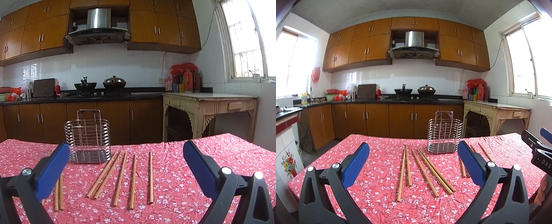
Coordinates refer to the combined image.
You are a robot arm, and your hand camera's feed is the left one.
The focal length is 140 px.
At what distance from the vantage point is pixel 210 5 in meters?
1.271

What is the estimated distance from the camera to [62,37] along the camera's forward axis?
4.667 ft

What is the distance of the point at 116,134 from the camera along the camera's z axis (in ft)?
5.157

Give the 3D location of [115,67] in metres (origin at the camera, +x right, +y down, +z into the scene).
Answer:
(-0.330, -0.675, 1.967)

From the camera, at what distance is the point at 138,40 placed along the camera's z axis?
160.5 cm

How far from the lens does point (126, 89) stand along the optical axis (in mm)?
2045

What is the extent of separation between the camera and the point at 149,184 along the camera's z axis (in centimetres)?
30.8

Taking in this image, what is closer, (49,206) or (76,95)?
(49,206)

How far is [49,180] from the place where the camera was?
6.8 cm

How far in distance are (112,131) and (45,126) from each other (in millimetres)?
852

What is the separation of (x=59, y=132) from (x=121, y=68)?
1.273 meters

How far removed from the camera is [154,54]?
203.7 centimetres

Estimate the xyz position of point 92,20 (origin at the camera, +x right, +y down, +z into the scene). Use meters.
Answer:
(-0.608, -1.266, 1.498)

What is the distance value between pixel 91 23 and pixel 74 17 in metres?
0.442

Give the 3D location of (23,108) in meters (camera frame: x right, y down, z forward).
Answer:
(-1.450, -0.023, 1.296)

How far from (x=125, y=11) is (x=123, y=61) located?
82.3 cm

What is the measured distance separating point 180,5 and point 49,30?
2.033m

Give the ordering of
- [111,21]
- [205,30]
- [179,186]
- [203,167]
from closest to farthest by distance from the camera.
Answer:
[203,167] → [179,186] → [205,30] → [111,21]

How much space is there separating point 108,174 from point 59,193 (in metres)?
0.145

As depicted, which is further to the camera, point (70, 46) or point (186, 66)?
point (186, 66)

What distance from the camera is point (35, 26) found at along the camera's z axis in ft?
4.238

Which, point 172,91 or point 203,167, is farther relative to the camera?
point 172,91

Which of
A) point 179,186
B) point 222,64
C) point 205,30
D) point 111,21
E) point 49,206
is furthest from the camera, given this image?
point 111,21
